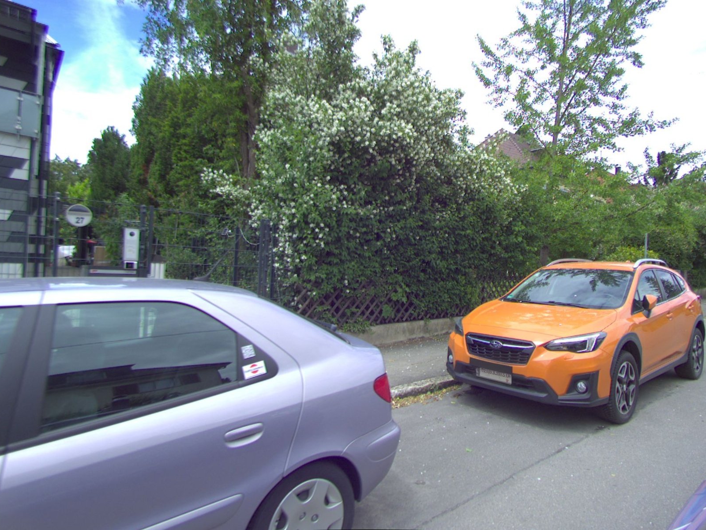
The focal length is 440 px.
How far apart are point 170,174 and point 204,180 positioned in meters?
1.46

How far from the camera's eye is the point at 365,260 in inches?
272

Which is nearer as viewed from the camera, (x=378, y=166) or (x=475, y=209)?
(x=378, y=166)

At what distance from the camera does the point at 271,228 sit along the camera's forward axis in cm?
679

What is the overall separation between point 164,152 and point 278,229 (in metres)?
6.04

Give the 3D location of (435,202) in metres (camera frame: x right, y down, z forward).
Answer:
(1.48, -1.07, 7.71)

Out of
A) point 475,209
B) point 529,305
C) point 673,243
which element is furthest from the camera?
point 673,243

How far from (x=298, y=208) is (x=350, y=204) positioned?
80 cm

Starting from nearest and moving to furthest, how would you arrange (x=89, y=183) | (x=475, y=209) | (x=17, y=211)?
(x=475, y=209), (x=17, y=211), (x=89, y=183)

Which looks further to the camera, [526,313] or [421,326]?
[421,326]

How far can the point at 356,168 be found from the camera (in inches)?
251

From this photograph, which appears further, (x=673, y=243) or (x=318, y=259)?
(x=673, y=243)

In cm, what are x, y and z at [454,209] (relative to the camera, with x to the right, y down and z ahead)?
(185, -98, 791)

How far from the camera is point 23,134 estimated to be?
10.4 m

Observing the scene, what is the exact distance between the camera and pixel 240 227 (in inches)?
314

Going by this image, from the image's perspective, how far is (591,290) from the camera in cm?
688

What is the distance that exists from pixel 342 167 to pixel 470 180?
2.68 meters

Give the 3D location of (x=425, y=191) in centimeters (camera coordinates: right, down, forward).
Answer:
(125, -122, 748)

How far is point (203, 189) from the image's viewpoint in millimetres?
9805

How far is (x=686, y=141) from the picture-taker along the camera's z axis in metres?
12.0

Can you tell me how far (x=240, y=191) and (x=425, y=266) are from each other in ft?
11.6

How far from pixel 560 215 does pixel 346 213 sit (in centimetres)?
516

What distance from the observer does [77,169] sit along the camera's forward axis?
34.7 m
